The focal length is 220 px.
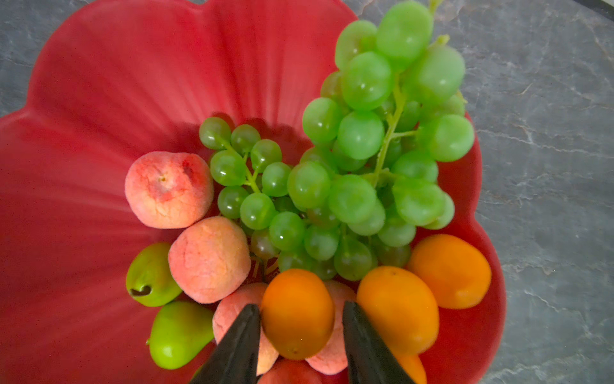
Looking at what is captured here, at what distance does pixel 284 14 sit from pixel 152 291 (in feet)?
0.478

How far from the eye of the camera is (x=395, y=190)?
3.59 inches

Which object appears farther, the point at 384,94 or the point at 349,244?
the point at 349,244

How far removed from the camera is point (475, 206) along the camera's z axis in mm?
106

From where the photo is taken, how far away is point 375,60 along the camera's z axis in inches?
2.89

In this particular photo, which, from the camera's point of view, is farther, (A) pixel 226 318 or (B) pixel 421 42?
(A) pixel 226 318

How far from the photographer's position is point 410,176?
0.098 metres

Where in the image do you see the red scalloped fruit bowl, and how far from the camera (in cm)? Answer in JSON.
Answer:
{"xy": [132, 83], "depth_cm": 11.2}

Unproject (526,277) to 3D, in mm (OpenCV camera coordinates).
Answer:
(170, 60, 162)

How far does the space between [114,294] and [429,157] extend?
0.182 meters

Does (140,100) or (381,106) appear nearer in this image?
(381,106)

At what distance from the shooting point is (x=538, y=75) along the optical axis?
16.9 cm

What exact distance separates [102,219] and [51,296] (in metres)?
0.039

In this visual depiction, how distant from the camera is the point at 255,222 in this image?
0.364ft

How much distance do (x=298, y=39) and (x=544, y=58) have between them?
20.4 cm

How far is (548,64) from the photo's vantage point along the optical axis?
0.170 metres

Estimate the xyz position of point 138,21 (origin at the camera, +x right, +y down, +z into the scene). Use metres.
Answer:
(-0.076, -0.074, 0.101)

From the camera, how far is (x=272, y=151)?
12.3 cm
